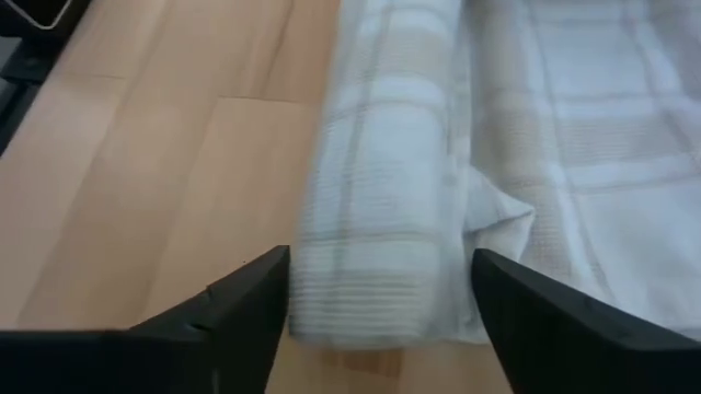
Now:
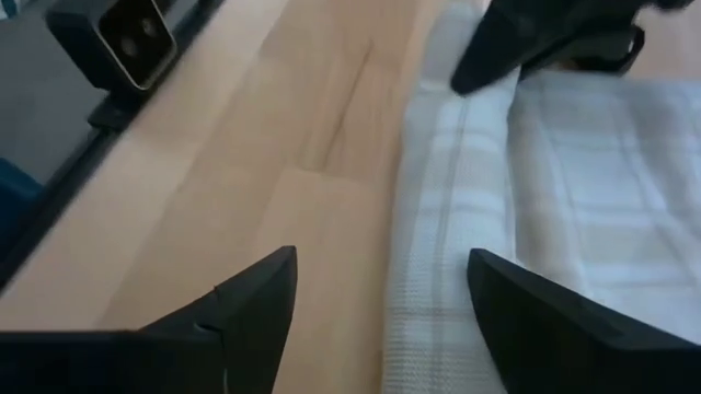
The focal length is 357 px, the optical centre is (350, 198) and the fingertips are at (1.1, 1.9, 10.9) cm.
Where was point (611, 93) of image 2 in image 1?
out of view
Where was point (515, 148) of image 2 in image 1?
[481, 34]
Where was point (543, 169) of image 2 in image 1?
[515, 55]
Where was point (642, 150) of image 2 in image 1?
[652, 19]
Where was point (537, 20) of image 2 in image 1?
out of view
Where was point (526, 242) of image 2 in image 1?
[488, 147]
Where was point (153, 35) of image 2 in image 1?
out of view
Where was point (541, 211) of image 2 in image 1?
[510, 108]
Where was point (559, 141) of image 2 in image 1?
[540, 19]
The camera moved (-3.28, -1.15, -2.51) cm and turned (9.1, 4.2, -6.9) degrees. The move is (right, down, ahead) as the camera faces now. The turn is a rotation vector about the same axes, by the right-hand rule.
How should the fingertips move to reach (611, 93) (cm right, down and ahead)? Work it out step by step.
Match in image 1: out of view, so can't triangulate
Estimated depth ≈ 20.2 cm
Right of the camera ≈ 15.0 cm
Down from the camera ≈ -6.0 cm
Offset = (right, down, depth) − fingertips = (15.0, -6.0, 20.2) − (1.1, 1.9, 10.9) = (13.9, -7.9, 9.3) cm
Is that point where the fingertips would close? no
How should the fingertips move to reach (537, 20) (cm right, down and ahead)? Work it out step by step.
Match in image 1: out of view, so can't triangulate
Estimated depth ≈ 16.7 cm
Right of the camera ≈ 8.9 cm
Down from the camera ≈ -8.5 cm
Offset = (right, down, depth) − fingertips = (8.9, -8.5, 16.7) − (1.1, 1.9, 10.9) = (7.8, -10.4, 5.8) cm
Is that point where the fingertips would close? no
